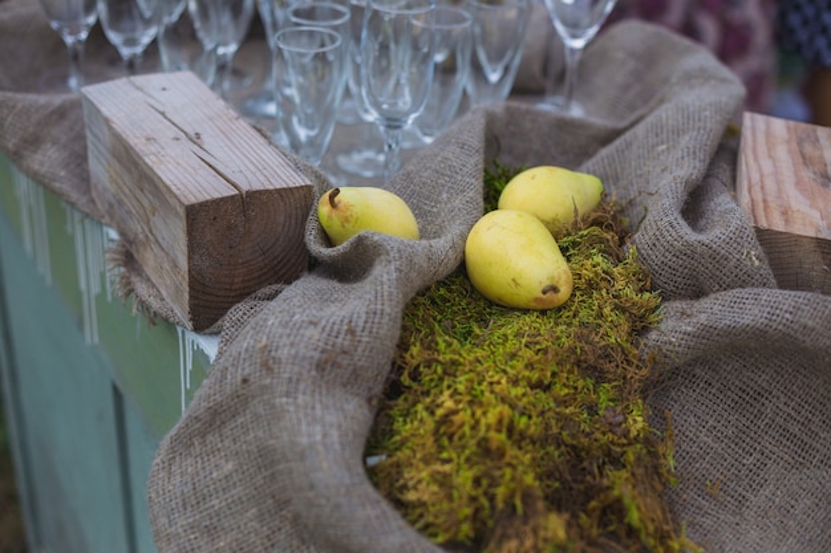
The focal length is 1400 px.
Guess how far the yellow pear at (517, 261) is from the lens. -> Around 95.9 cm.
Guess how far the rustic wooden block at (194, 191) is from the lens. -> Around 96.0 cm.
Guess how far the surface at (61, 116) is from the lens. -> Around 120.6 cm.
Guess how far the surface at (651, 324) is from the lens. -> Around 96.1 cm.
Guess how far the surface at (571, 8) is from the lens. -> Around 130.2 cm.
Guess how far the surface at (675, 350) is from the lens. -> Around 93.7 cm.
